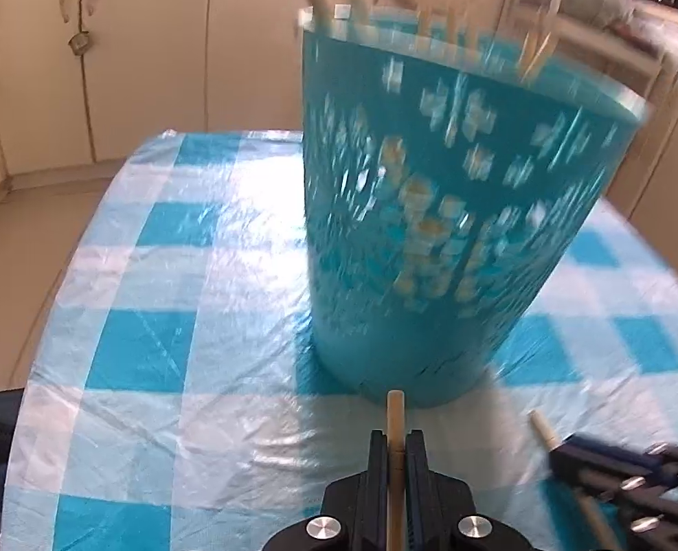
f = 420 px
From where this photo was taken, how far away is the surface at (x=433, y=162) in centimetres? Leave out the unit.
11

From where this photo was taken, how far away is the surface at (x=320, y=266) in centimetres? Leave out the unit.
17

From where this photo was taken, how far away is the surface at (x=397, y=490) in centimetres? Leave out the unit.
11

From where this photo was taken, how far away is the surface at (x=299, y=97) in centimetres? Leave out the unit.
106

From where this photo was taken, how far away is the surface at (x=396, y=192) in centimetres? Leave out the unit.
12

